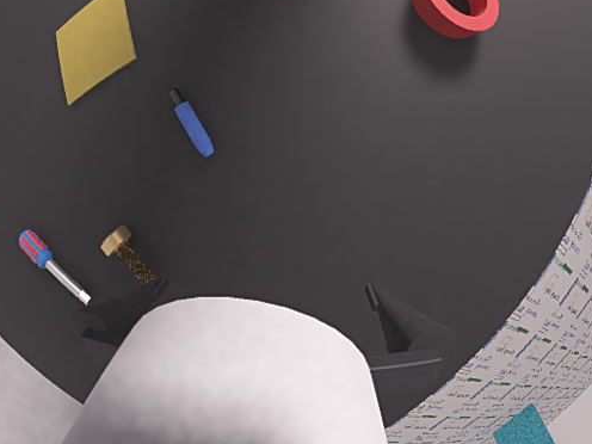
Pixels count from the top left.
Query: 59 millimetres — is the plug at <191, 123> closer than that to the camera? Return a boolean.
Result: False
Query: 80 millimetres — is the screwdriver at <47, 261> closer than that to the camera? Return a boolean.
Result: False
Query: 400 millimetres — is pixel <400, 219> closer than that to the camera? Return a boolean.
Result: True
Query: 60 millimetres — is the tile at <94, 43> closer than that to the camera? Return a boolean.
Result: False
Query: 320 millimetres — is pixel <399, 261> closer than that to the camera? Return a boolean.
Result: True
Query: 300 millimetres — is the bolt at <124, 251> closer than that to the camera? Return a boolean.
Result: True
